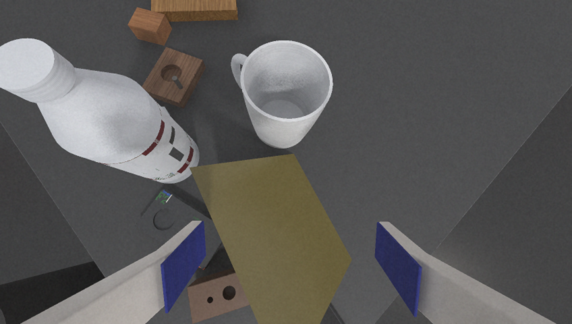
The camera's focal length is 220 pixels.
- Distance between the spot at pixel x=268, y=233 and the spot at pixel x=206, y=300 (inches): 4
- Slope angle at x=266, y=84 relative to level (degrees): 85
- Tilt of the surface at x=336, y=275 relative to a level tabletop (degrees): 50
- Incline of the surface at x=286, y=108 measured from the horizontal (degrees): 0
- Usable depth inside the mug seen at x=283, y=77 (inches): 4
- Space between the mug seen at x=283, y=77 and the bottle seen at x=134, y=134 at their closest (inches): 3
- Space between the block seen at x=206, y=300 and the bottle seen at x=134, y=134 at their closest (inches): 5
